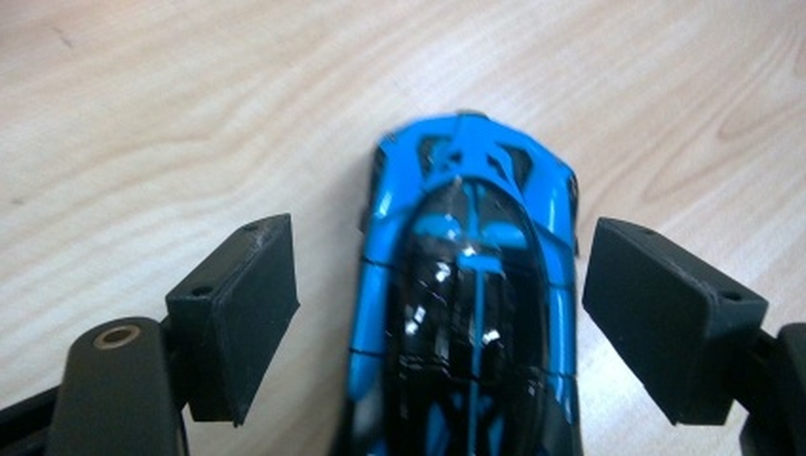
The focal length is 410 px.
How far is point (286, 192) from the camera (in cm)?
15.0
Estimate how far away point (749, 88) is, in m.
0.182
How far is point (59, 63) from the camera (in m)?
0.163
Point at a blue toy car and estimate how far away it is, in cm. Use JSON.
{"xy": [462, 382], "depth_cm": 10.2}
